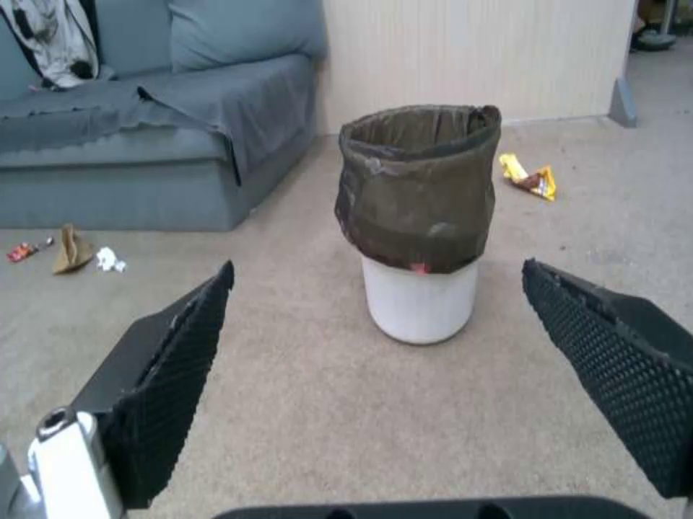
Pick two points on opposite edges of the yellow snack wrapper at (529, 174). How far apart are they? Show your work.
Physical size ≈ 17.4 cm
Endpoints: (500, 162), (556, 186)
Size in the image = √((556 - 500)² + (186 - 162)²) = 61 px
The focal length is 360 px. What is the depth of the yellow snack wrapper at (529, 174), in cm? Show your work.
Distance from the camera = focal length · physical size / size in the image = 360 · 17.4 / 61 = 102.7 cm
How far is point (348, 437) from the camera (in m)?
0.488
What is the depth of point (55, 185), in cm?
115.8
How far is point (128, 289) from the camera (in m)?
0.843
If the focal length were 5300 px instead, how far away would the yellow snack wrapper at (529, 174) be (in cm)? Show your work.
Distance from the camera = focal length · physical size / size in the image = 5300 · 17.4 / 61 = 1511.8 cm
